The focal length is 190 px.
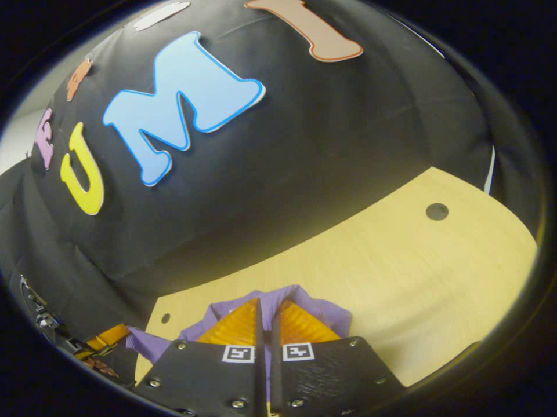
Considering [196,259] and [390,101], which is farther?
[196,259]

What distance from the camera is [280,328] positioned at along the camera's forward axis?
87 millimetres

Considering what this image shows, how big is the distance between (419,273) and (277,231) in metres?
0.306

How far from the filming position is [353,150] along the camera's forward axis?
323 mm

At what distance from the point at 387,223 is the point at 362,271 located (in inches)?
4.95

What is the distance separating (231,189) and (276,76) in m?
0.259

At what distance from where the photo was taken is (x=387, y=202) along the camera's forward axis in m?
0.371

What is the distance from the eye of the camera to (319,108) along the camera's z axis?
279 millimetres

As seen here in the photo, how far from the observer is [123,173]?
12.97 inches

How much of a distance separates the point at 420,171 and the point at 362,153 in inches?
7.26

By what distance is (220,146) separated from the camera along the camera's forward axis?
308 mm

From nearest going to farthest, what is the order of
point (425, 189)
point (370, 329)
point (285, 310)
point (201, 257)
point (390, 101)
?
point (285, 310) → point (370, 329) → point (390, 101) → point (425, 189) → point (201, 257)

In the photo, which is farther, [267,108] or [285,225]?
[285,225]

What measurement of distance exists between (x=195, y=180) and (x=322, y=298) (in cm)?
34.6

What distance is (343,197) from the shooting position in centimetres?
37.4

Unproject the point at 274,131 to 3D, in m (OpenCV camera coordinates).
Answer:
(-0.006, -0.153, 0.298)

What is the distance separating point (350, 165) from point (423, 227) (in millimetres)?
199

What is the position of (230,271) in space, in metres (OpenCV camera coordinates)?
(-0.131, 0.201, 0.477)

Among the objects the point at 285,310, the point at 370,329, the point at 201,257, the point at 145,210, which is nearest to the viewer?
the point at 285,310

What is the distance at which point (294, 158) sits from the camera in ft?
1.072

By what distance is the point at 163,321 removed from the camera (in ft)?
1.364

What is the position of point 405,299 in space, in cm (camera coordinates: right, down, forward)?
(18.9, 14.7, 19.4)

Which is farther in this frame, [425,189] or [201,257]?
[201,257]
